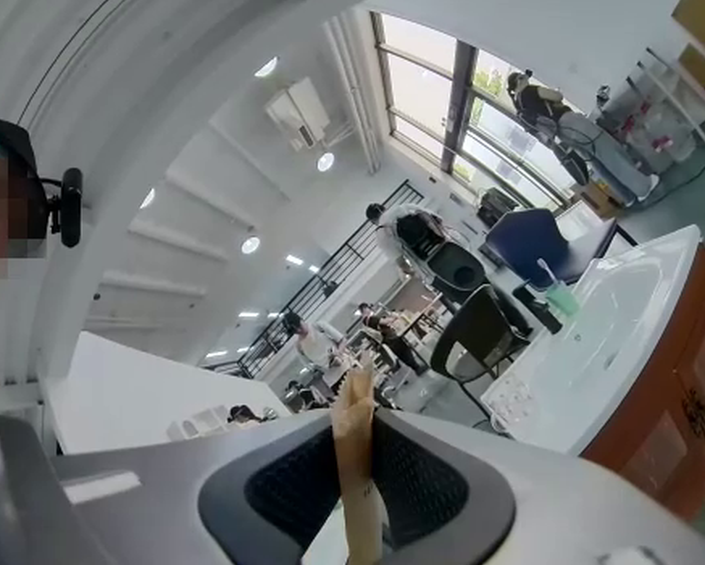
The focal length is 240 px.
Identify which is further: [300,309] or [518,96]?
[300,309]

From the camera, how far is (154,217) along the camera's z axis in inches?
178.75

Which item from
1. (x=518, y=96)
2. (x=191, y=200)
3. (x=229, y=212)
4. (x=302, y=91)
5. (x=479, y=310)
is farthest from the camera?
(x=229, y=212)

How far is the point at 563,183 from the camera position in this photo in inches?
113.69

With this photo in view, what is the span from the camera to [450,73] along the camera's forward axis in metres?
2.926

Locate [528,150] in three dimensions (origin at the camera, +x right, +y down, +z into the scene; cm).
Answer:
(270.6, -209.2, 302.6)

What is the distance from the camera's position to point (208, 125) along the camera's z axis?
3992mm

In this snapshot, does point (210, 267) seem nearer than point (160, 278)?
No

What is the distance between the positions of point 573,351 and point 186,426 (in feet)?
13.245

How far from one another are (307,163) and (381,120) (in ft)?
7.145

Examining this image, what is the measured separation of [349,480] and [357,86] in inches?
226.90

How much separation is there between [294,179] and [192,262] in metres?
3.544

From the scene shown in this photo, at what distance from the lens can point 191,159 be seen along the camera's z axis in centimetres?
427.5

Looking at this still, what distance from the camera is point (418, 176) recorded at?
584.4 centimetres

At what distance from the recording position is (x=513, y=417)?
0.421m

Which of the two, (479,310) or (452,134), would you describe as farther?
(452,134)

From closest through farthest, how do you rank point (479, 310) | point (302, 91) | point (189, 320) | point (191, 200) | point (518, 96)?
point (479, 310) → point (518, 96) → point (302, 91) → point (191, 200) → point (189, 320)

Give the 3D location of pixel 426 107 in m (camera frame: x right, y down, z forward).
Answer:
(1.387, -3.407, 4.043)

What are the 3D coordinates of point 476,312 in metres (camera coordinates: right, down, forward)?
(0.570, 0.135, 1.034)

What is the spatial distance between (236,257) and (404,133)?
5.684m

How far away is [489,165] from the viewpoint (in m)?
4.011

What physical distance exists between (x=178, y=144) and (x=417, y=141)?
217.44 inches

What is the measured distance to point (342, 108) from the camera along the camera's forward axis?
5077 mm
